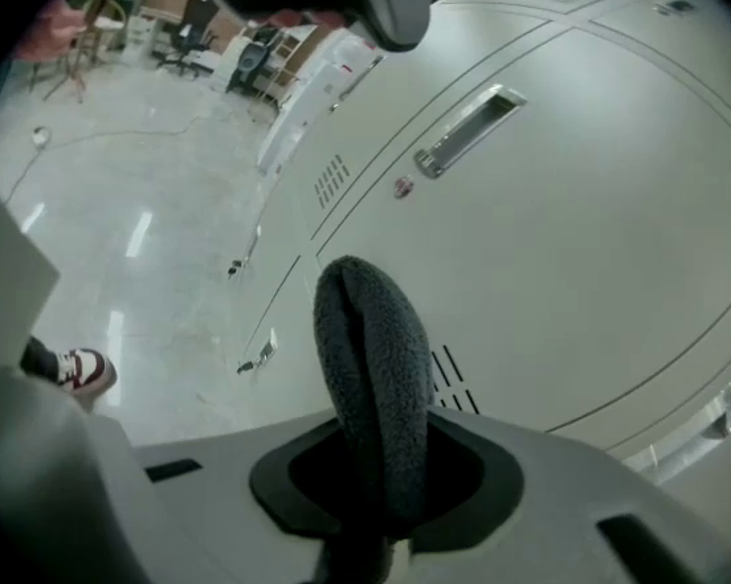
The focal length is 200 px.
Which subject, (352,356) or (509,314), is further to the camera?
(509,314)

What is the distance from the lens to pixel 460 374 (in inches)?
4.87

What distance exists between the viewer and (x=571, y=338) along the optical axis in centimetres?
7.8

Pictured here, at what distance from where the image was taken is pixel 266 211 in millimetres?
444

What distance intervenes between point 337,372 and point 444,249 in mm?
115

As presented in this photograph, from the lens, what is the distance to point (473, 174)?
12.8 centimetres

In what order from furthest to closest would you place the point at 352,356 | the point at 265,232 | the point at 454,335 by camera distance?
the point at 265,232 > the point at 454,335 > the point at 352,356

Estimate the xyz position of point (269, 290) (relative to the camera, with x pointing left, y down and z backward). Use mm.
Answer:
(186, -4, -373)

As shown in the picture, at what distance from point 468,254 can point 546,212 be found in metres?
0.059

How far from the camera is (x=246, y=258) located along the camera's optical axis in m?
0.523

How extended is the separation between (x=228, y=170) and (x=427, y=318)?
4.941 feet

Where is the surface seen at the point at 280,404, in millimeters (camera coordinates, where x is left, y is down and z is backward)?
(163, 205, -327)

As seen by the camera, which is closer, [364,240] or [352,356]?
[352,356]

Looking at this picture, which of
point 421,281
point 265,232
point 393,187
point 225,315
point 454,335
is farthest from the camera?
point 225,315

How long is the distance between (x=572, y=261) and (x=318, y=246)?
259mm

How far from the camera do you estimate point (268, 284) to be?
0.380m

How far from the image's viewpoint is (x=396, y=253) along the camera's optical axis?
17.2 centimetres

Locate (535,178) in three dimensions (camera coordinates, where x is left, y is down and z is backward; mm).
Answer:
(-110, -79, -96)

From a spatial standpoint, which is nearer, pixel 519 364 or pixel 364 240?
pixel 519 364

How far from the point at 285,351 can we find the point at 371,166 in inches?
11.55

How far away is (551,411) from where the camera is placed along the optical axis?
0.257 feet

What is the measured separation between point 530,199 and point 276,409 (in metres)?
0.474

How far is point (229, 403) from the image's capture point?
470 mm
